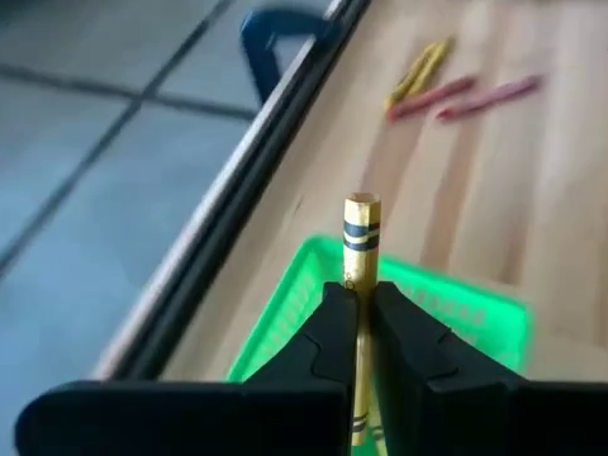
Query: Along the viewing direction, how far away is the thin yellow-gold wax crayon at (360, 274)?
Result: 9.7 centimetres
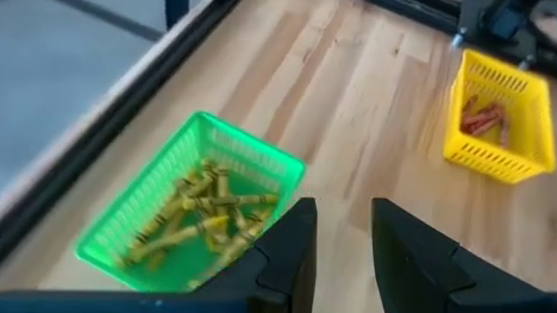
Query: Along the viewing direction, how far away is point (380, 114)?
Result: 45.9 centimetres
